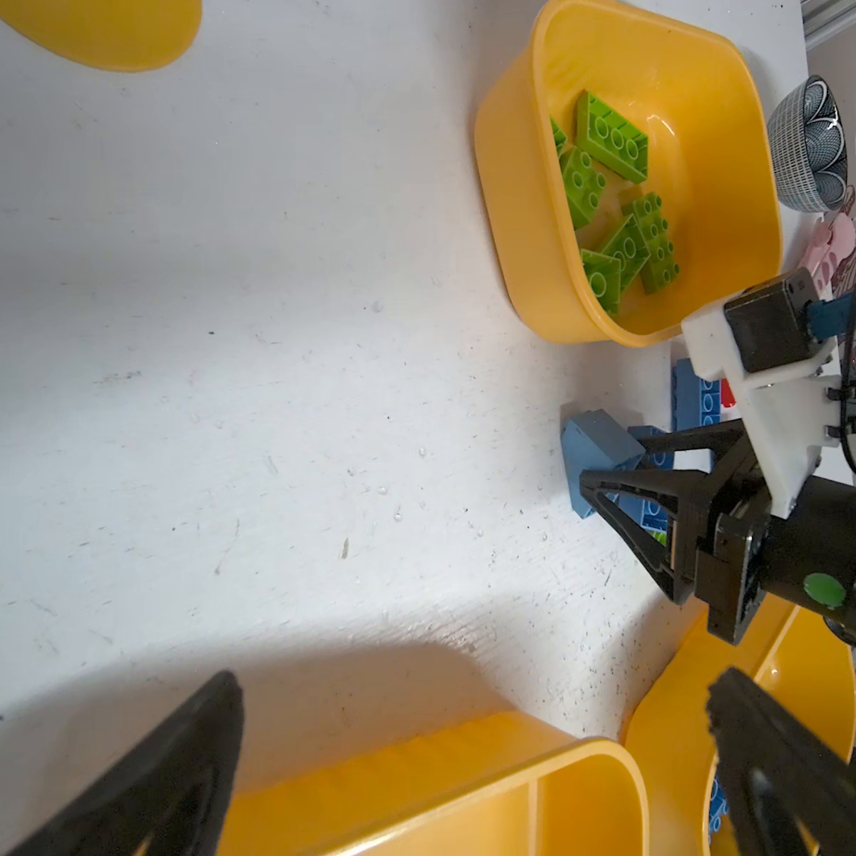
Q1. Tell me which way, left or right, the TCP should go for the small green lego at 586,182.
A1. Right.

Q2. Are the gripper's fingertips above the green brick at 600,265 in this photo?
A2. No.

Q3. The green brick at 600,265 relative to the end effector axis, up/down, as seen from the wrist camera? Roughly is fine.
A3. Up by 36 mm.

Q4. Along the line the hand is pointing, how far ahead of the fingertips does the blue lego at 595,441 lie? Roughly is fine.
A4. 194 mm.

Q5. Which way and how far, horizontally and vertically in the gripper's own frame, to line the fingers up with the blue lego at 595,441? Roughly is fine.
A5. Right by 75 mm, then down by 56 mm.

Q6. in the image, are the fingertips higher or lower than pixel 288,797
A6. Higher.

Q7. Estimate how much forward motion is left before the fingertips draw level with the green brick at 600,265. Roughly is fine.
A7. 226 mm.

